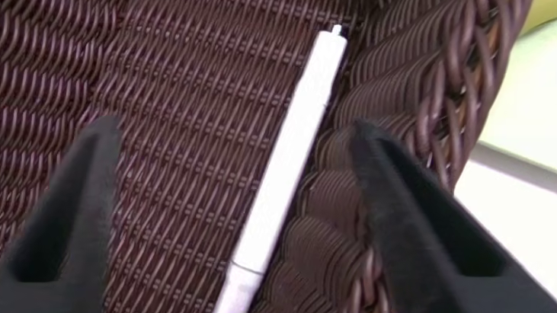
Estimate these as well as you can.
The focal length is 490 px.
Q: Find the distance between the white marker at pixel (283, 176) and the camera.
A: 0.240 m
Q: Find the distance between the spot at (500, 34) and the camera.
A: 0.148 m
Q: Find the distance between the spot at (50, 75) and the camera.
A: 0.230 m
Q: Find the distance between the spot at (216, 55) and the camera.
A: 0.254 m
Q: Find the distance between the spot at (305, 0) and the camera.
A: 0.251 m
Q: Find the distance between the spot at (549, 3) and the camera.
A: 0.221 m
